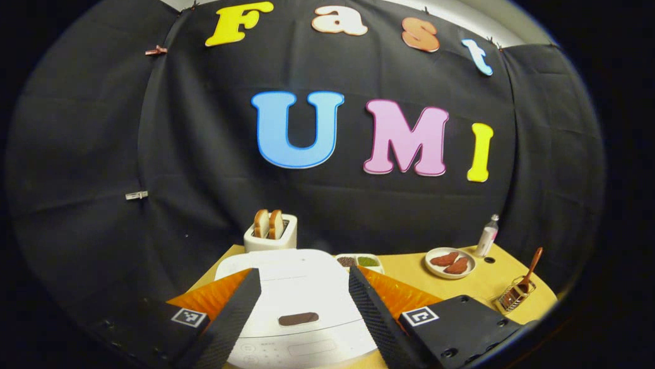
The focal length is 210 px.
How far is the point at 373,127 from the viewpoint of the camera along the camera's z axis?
26.91 inches

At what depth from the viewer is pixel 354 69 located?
2.075 feet

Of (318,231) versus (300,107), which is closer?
(300,107)

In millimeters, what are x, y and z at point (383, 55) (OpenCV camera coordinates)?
(243, -568, 621)

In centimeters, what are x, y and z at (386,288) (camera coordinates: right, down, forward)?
(4.0, 7.4, 10.8)

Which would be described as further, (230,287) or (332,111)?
(332,111)

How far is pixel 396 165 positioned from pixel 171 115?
92.0cm

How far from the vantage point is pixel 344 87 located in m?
0.646

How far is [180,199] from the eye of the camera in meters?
0.661

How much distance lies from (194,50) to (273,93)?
47.4 centimetres

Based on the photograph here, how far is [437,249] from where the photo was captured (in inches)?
25.99

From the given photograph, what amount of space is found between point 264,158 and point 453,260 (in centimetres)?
80.4

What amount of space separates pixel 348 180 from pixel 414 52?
689mm

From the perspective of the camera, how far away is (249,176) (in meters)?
0.691

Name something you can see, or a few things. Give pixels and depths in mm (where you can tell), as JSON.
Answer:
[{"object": "toaster", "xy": [271, 234], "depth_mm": 504}, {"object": "small bottle", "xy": [487, 236]}, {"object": "spoon", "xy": [534, 261]}, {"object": "white rice cooker", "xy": [295, 301]}]

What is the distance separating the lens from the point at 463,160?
72.6 centimetres

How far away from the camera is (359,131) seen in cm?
68.3
